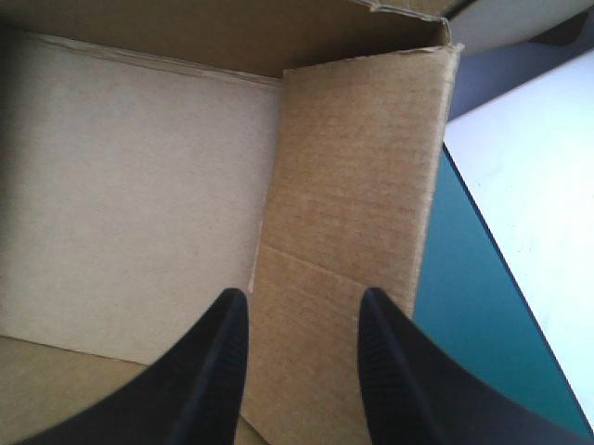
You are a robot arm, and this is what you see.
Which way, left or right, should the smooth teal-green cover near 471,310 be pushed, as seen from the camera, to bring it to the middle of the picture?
left
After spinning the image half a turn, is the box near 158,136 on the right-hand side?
yes
